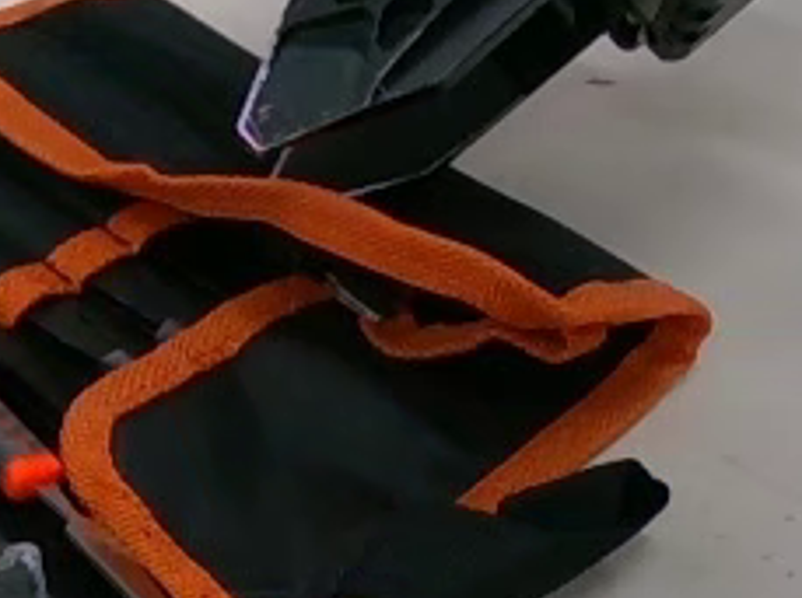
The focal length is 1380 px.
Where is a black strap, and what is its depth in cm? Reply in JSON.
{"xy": [450, 568], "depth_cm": 20.9}
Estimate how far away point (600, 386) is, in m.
0.239
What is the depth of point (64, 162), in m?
0.262
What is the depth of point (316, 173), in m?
0.230
